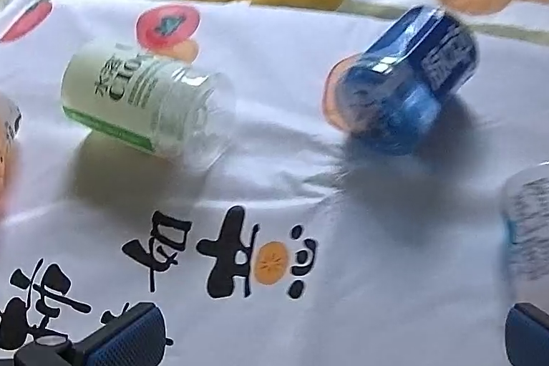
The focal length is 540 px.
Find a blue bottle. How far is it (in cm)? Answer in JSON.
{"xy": [396, 85], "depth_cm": 30.6}
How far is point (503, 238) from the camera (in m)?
0.308
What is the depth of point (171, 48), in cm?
41.1
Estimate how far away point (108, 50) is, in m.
0.325
